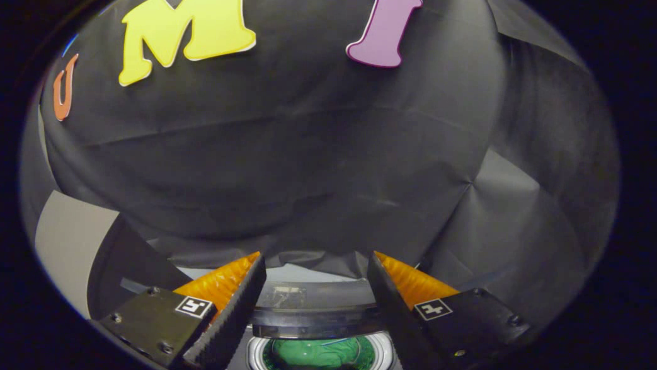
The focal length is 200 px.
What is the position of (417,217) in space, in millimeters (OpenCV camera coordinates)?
(293, 125, 617)

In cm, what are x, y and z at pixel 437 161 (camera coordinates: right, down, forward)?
(29.4, -7.1, 48.7)

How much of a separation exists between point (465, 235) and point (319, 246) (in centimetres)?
60.3

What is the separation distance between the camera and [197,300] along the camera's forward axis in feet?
0.217

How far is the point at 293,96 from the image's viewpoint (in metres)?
0.377

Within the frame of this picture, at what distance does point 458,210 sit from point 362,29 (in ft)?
2.095

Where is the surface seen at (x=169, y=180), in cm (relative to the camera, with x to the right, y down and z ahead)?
(-47.8, -1.1, 47.4)

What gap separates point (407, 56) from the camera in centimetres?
32.0

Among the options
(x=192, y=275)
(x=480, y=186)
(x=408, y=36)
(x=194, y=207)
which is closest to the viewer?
(x=408, y=36)

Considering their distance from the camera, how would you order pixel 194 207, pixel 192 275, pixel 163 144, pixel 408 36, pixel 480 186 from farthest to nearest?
pixel 192 275 → pixel 194 207 → pixel 480 186 → pixel 163 144 → pixel 408 36

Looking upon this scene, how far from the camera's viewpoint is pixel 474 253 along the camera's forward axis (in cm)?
48.8

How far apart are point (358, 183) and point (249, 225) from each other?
1.463 ft

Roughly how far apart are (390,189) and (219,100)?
52.2 cm

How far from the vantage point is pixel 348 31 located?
0.899 feet

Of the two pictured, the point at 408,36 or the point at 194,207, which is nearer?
the point at 408,36

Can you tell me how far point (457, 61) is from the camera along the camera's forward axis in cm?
29.8

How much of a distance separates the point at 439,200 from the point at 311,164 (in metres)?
0.409

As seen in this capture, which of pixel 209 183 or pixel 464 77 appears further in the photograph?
pixel 209 183

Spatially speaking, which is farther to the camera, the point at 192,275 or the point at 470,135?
the point at 192,275

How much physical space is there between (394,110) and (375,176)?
0.223 m

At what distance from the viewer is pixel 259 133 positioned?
431 mm

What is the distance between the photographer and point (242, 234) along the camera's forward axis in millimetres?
772

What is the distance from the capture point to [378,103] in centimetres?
41.0
